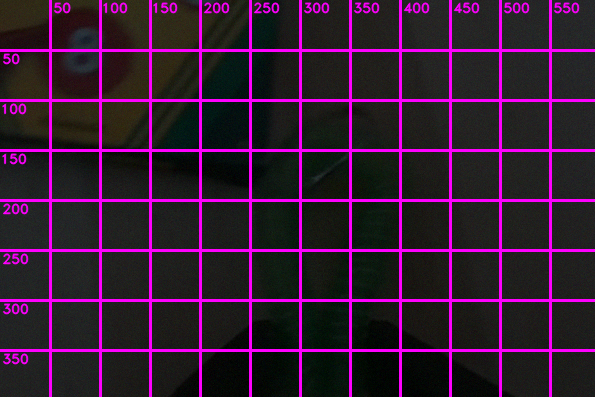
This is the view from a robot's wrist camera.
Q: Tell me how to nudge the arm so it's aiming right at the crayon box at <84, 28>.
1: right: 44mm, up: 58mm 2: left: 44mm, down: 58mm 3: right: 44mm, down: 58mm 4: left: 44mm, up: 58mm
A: 4
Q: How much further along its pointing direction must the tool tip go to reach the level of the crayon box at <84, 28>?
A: 11mm.
